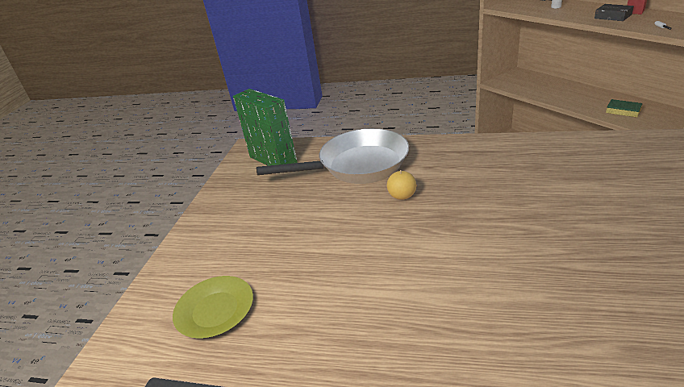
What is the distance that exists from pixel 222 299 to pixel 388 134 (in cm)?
65.5

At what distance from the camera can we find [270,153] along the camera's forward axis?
1272 millimetres

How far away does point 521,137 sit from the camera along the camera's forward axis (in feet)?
4.171

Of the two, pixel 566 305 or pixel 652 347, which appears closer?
pixel 652 347

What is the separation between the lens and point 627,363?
0.700m

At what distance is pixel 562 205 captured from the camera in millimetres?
1017

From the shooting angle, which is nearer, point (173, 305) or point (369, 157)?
point (173, 305)

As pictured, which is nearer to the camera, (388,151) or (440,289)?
(440,289)

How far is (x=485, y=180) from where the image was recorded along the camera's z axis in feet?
3.707

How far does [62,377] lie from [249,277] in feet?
1.188

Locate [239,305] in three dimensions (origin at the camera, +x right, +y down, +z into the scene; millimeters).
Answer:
(-196, 213, 888)

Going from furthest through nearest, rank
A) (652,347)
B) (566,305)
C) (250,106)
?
(250,106), (566,305), (652,347)

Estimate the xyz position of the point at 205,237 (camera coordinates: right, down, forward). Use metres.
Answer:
(-0.319, 0.103, 1.085)

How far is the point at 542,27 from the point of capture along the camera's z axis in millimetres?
1808

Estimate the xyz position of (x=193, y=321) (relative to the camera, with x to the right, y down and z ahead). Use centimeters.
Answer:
(-27.8, 24.0, 87.2)

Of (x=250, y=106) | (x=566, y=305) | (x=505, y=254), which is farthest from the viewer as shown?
(x=250, y=106)

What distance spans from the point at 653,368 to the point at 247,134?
1051mm

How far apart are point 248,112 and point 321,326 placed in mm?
654

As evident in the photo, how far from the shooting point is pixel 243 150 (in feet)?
4.644

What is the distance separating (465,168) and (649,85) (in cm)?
88.5

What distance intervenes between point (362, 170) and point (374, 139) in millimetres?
141

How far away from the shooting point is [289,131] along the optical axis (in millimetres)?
1245

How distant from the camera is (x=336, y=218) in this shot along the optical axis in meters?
1.079
